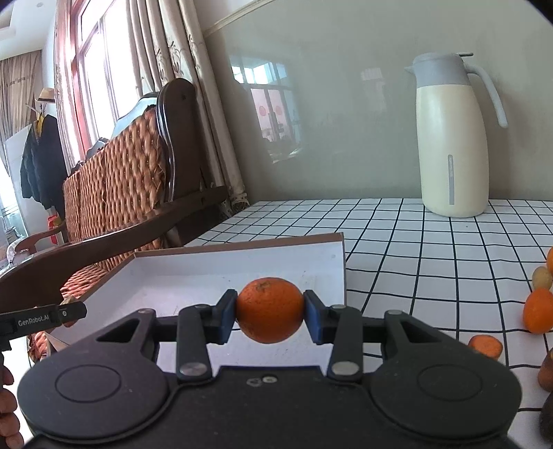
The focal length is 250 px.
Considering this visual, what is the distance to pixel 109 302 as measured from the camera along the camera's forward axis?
0.31m

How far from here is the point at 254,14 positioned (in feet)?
1.63

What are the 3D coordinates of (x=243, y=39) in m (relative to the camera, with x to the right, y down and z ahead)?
(-0.074, -0.527, 0.549)

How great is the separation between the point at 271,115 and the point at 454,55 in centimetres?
46.4

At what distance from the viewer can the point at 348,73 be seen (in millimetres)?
465

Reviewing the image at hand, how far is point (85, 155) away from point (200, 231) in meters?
1.58

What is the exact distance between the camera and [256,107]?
62.4 cm

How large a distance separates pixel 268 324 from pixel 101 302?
31.6 cm

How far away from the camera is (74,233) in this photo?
131.7 cm

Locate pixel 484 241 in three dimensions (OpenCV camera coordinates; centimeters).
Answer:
(29.1, 1.0, 26.2)

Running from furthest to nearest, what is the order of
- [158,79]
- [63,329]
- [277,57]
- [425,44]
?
[158,79], [277,57], [425,44], [63,329]

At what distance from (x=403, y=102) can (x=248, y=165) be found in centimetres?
44.7

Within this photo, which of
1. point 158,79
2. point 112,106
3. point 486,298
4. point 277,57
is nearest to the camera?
point 486,298

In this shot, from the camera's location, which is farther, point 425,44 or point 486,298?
point 425,44

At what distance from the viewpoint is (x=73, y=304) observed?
0.562 feet

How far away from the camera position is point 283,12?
1.514ft

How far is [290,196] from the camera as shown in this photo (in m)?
0.68

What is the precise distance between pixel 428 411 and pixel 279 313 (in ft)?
0.26

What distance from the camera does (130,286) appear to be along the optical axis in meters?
0.36

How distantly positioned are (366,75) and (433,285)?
0.45 m

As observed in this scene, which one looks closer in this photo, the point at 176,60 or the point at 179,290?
the point at 179,290

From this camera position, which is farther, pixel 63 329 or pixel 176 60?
pixel 176 60

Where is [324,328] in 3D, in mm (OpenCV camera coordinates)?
(20, 35, 90)
